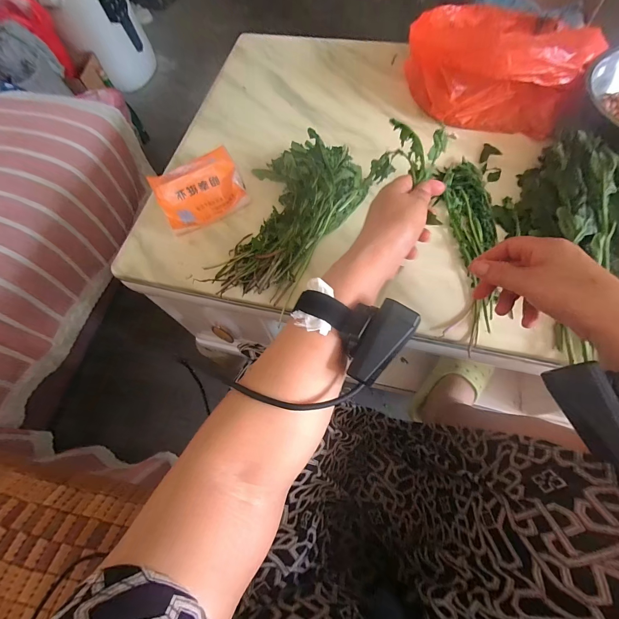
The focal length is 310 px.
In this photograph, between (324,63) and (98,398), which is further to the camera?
(98,398)

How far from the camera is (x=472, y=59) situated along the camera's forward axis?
0.484 meters

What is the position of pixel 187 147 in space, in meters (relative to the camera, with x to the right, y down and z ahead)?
(-0.216, -0.286, 0.543)

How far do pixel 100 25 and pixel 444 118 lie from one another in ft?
5.452

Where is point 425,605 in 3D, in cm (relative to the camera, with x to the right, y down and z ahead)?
(12.0, 30.8, 31.9)

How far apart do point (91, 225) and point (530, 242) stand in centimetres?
100.5

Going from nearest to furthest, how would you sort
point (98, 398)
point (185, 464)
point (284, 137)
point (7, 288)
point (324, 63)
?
point (185, 464) → point (284, 137) → point (324, 63) → point (7, 288) → point (98, 398)

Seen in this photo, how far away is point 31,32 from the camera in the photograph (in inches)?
46.17

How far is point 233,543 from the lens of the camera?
19.7 cm

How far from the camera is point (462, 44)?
19.12 inches

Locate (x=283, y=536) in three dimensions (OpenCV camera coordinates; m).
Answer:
(-0.027, 0.235, 0.318)

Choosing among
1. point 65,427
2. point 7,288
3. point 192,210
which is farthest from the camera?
point 65,427

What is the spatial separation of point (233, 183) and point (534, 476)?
0.498 m

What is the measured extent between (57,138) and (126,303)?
19.07 inches

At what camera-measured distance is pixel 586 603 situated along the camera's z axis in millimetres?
222

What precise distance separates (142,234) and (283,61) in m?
0.472

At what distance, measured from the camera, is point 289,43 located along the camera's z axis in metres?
0.658

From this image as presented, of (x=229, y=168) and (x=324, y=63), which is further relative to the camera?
(x=324, y=63)

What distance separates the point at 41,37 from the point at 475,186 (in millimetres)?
1702

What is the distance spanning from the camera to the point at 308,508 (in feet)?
1.114

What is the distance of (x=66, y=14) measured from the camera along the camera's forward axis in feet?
4.022

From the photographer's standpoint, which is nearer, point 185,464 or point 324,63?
point 185,464

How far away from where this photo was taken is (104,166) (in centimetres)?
83.2
